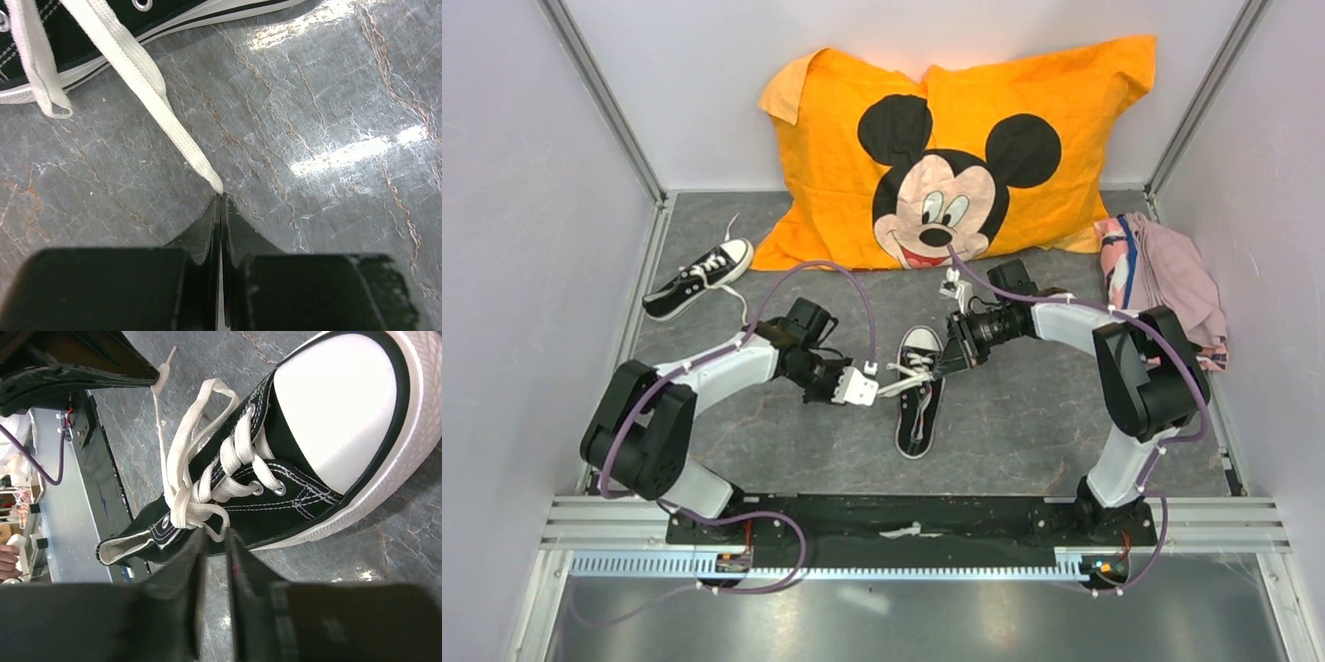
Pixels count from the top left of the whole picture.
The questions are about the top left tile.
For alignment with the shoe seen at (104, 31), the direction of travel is left.
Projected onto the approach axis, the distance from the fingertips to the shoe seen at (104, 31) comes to 4.2cm.
